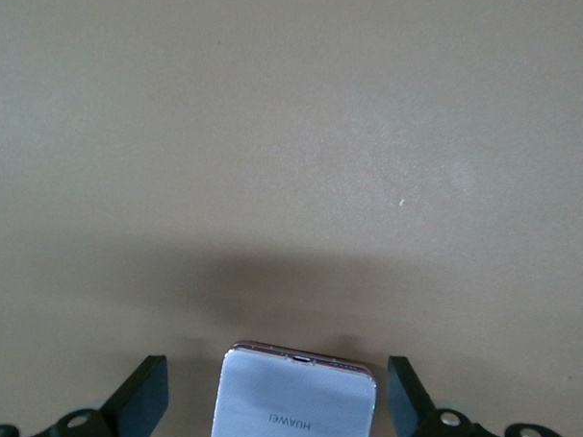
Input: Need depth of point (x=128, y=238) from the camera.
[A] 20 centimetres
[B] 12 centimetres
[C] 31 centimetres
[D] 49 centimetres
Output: A
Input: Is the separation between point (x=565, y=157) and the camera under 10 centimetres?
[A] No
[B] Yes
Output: A
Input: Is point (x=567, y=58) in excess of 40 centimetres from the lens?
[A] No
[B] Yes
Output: A
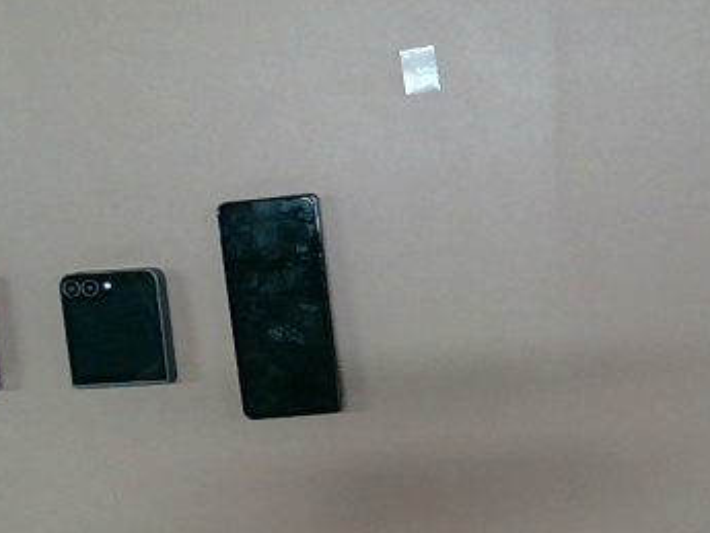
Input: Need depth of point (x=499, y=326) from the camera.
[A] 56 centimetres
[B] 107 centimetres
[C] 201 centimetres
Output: A
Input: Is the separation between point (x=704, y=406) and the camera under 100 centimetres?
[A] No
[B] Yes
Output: B
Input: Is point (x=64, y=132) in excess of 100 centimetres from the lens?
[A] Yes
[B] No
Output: B
